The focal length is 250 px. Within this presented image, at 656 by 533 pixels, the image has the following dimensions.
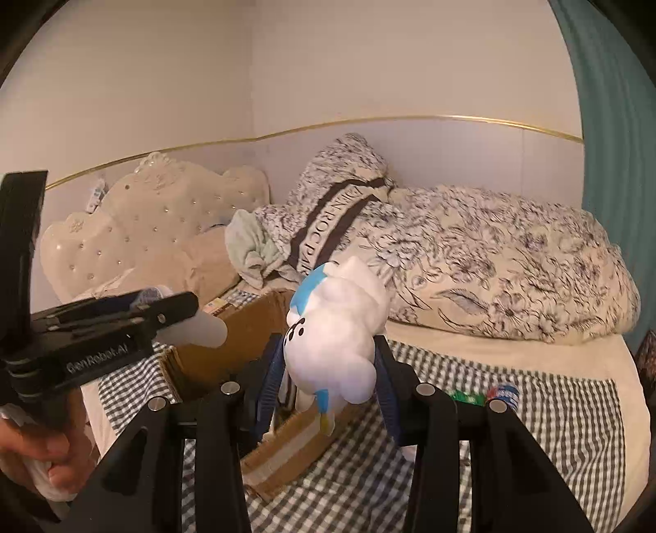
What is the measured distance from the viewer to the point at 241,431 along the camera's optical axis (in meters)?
0.058

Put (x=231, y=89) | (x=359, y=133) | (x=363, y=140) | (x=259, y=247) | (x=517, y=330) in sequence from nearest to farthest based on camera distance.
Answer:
(x=517, y=330) < (x=259, y=247) < (x=363, y=140) < (x=359, y=133) < (x=231, y=89)

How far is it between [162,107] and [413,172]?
1537mm

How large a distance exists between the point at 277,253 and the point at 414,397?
2.481ft

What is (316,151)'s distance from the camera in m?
1.433

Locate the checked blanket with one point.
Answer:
(553, 414)

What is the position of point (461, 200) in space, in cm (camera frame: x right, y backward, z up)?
(40.4, -66.4, 22.5)

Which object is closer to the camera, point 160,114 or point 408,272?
point 408,272

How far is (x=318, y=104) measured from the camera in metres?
1.286

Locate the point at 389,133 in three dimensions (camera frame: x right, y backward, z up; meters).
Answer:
(0.319, -1.137, 0.734)

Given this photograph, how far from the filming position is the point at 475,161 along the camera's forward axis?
945 mm

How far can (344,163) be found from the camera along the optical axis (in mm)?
880

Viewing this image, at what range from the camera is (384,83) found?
102.1cm

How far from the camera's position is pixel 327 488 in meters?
0.251

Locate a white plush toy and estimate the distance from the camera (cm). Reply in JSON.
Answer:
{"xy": [336, 349], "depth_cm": 9.1}

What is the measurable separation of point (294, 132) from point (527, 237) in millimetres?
1459

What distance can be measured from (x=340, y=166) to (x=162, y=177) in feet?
3.399

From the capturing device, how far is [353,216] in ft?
2.113

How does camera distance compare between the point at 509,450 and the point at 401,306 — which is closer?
the point at 509,450
